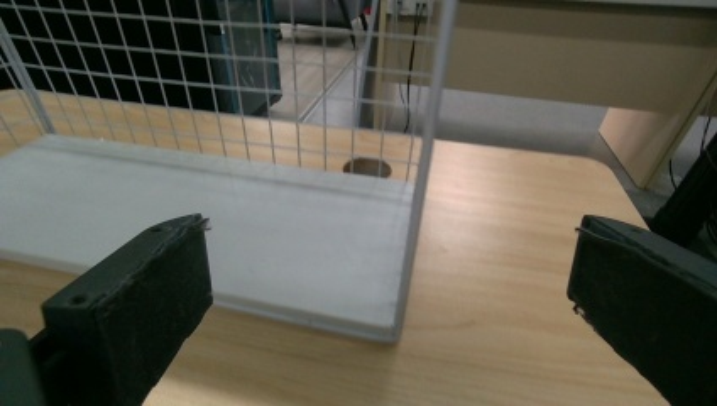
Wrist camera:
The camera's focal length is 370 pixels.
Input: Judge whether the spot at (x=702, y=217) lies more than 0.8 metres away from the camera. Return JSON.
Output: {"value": true}
